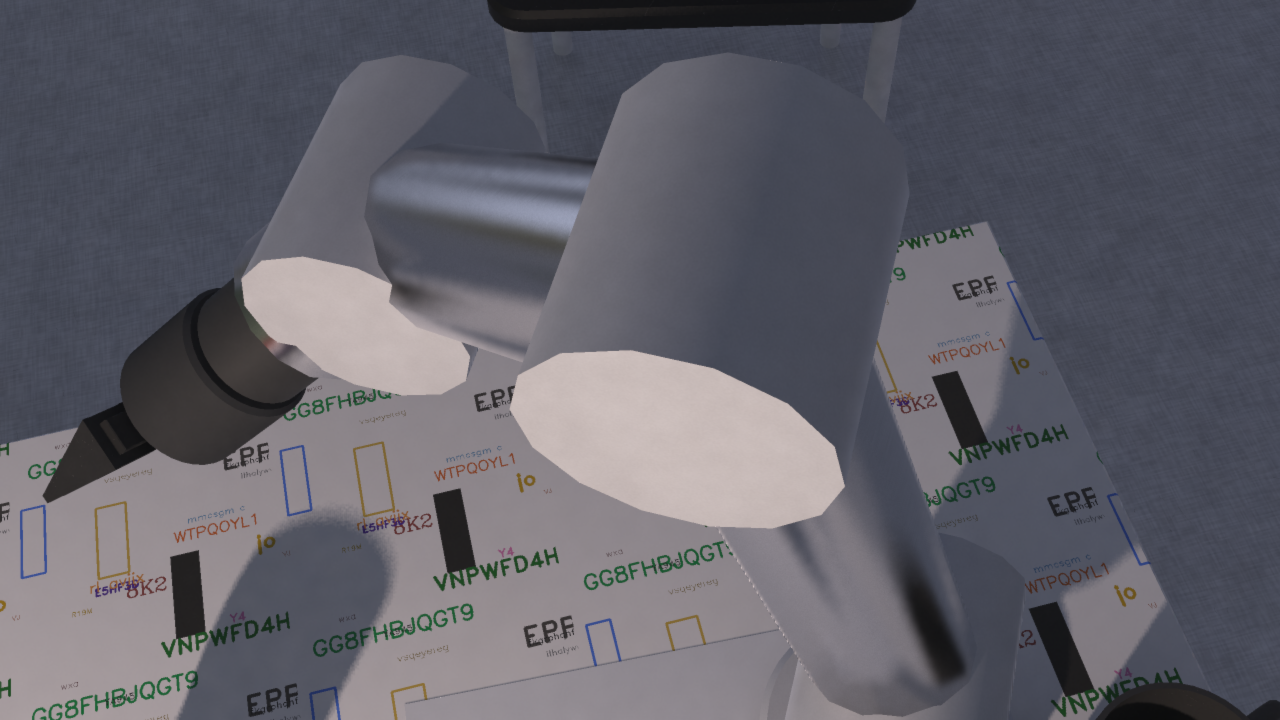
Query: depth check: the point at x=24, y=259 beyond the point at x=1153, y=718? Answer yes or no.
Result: yes
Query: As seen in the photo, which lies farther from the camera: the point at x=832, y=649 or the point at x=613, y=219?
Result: point at x=832, y=649
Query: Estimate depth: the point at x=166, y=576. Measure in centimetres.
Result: 83.4
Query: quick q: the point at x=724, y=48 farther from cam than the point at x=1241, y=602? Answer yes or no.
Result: yes
